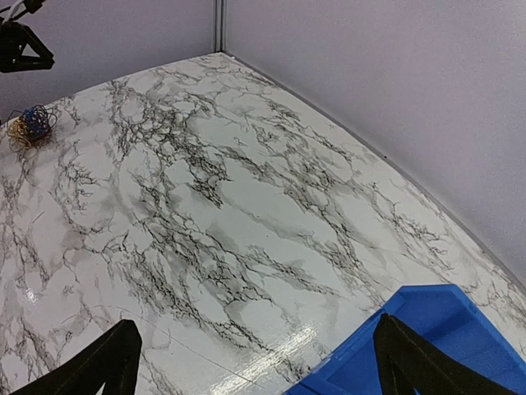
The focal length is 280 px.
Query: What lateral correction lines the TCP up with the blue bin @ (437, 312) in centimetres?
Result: 17.9 centimetres right, more or less.
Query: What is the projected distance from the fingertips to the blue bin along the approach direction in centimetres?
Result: Roughly 8.9 centimetres.
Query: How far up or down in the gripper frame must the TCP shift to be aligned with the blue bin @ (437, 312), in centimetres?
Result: Shift 11.5 centimetres down.
